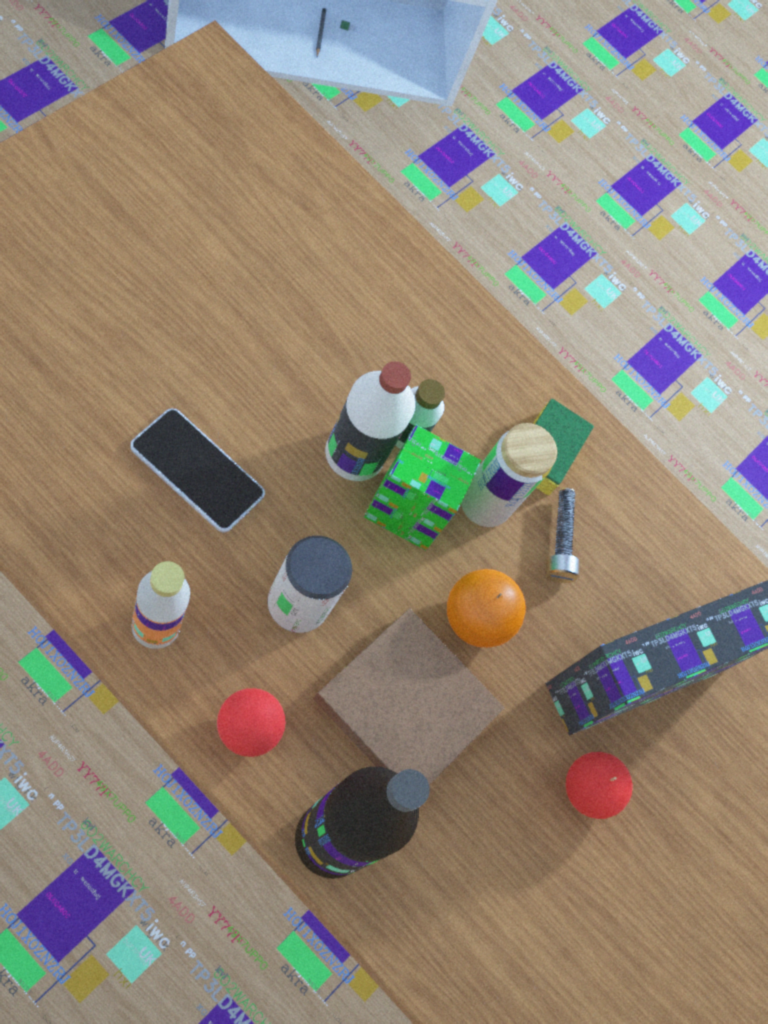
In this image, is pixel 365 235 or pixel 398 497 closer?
pixel 398 497

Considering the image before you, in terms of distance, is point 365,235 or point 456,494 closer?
point 456,494

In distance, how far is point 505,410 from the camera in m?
1.445

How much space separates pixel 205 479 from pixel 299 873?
16.54 inches

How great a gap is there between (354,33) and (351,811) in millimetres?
1942

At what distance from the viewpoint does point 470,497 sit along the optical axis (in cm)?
134.8

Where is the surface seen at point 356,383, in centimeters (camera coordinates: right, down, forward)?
(-2.8, -13.2, 125.5)

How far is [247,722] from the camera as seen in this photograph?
1.168 m

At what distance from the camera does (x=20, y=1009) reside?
1.719 m

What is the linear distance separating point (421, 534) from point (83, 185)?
0.570 metres

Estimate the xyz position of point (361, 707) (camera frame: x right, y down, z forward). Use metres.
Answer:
(-0.023, 0.198, 1.239)

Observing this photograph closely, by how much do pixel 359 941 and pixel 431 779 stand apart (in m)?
0.170

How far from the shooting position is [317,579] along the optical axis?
1178 mm

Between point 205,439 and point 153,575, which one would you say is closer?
point 153,575

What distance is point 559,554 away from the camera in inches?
53.66

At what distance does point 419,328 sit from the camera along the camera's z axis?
1.459 metres

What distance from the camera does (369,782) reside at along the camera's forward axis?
1015mm
